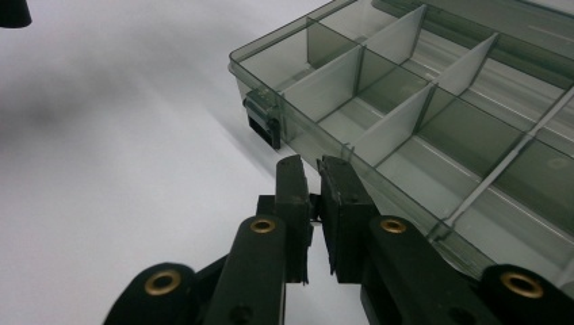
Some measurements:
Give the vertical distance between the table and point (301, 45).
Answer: ~2.3 cm
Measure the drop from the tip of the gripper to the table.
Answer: ~4.9 cm
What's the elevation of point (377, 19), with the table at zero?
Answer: ~2.1 cm
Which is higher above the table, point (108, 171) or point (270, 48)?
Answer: Point (270, 48)
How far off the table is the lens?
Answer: ~14.6 cm
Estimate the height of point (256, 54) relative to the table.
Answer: ~3.6 cm
